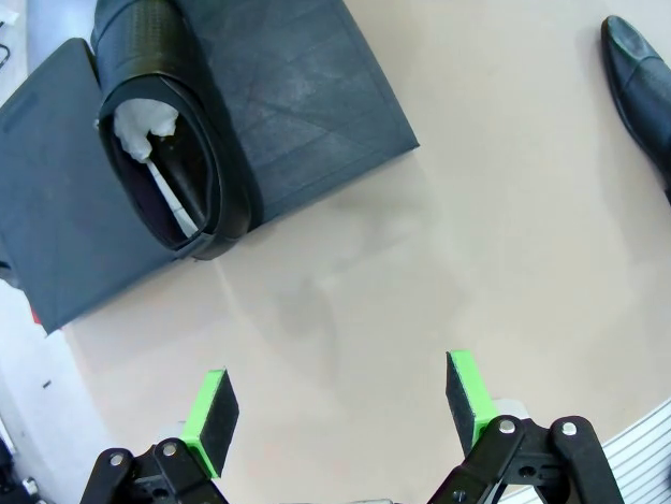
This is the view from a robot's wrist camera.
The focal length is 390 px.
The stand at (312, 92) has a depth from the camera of 29 cm.
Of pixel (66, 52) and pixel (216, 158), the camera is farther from pixel (66, 52).
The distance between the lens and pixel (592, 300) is 34 cm.
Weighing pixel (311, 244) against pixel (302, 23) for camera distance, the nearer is pixel (302, 23).
